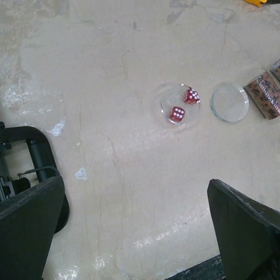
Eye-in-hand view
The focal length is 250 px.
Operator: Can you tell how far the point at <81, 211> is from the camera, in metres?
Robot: 0.343 metres
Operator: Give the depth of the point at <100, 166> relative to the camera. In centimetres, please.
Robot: 35.4 centimetres
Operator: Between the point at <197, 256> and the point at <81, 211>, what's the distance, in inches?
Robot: 7.2 inches
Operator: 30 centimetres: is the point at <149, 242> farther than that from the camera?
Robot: yes
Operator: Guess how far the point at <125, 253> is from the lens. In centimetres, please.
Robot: 34.9 centimetres
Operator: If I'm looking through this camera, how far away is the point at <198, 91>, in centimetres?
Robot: 39.3 centimetres
